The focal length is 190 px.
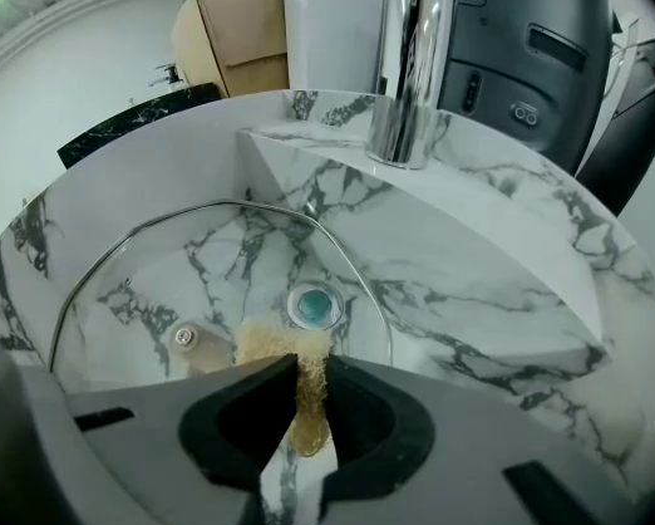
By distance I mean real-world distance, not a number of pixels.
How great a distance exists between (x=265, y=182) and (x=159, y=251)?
0.181 metres

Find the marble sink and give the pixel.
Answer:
[508,253]

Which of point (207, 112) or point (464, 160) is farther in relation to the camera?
point (207, 112)

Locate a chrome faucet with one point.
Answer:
(414,52)

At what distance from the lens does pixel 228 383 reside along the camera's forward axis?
0.207 feet

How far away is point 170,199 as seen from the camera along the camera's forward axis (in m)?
0.186

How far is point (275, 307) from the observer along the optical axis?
0.618 ft

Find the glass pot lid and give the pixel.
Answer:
[143,285]

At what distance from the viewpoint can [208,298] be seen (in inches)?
7.33

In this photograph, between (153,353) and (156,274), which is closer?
(153,353)

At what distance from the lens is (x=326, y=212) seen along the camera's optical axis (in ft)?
0.544

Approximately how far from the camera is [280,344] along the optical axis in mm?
105

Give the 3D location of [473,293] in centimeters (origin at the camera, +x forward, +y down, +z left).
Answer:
(10.1, 1.8, -8.9)

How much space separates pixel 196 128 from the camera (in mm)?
162

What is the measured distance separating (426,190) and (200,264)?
0.833ft

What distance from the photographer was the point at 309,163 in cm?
14.6

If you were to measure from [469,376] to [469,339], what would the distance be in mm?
51

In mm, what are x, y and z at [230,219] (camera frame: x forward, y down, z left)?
(274, -70, 154)

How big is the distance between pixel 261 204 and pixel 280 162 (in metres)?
0.104

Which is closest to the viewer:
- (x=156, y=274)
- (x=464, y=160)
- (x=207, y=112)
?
(x=464, y=160)

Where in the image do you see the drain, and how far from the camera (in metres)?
[313,307], 0.193 metres
